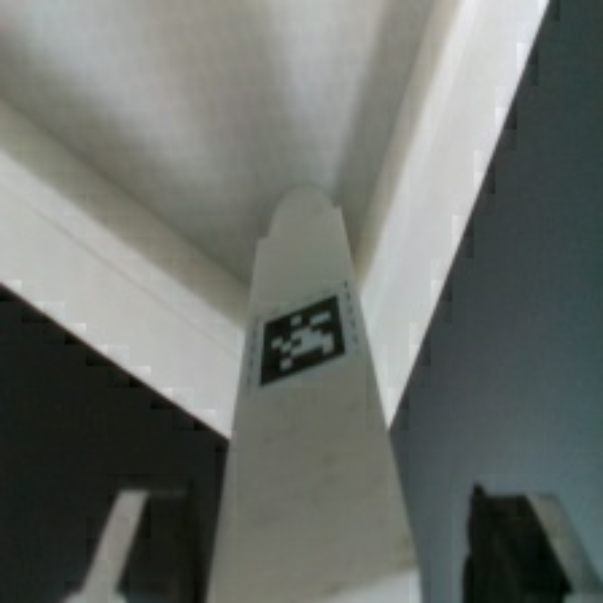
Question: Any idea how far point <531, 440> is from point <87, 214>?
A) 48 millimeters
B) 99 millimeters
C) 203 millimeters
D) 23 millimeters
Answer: C

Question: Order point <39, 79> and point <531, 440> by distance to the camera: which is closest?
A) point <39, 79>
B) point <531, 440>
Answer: A

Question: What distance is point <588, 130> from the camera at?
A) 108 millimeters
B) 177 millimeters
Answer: B

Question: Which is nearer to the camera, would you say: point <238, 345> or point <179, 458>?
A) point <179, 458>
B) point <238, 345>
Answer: B

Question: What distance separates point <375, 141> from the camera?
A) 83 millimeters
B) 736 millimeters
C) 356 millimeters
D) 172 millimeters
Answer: D

